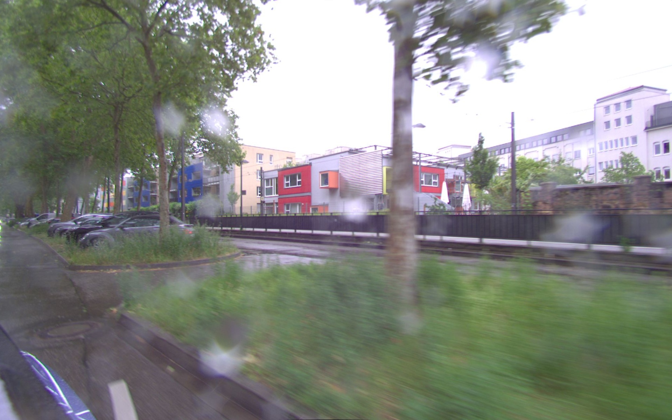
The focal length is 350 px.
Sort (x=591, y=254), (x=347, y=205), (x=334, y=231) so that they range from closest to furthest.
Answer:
(x=591, y=254)
(x=334, y=231)
(x=347, y=205)

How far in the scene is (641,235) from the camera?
313 inches

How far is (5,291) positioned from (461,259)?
1113cm

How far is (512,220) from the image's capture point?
400 inches

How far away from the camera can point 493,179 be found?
22.0 meters

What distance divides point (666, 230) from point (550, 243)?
2.52 meters

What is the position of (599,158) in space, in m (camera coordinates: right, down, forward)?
(51.77, -9.45, 67.40)

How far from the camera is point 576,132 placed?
7459 cm

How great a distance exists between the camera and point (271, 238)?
1933 centimetres

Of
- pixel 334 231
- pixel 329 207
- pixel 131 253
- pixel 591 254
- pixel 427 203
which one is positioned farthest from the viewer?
pixel 329 207

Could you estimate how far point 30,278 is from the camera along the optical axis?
28.3ft

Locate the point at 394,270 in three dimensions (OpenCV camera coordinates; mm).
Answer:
(2484, 2323, 13490)

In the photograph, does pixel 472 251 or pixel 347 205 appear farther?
pixel 347 205

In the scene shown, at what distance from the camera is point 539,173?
73.1 ft

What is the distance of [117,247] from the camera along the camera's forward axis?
10.7 m

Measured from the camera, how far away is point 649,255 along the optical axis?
306 inches

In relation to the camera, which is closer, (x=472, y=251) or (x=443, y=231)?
(x=472, y=251)

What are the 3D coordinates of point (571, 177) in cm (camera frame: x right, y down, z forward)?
(1573, -198, 2281)

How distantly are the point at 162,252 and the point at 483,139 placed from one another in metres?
19.7

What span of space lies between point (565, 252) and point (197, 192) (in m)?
63.1

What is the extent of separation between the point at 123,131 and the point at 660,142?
77.5m

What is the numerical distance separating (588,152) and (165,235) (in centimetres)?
8233

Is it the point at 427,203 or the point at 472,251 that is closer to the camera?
the point at 472,251
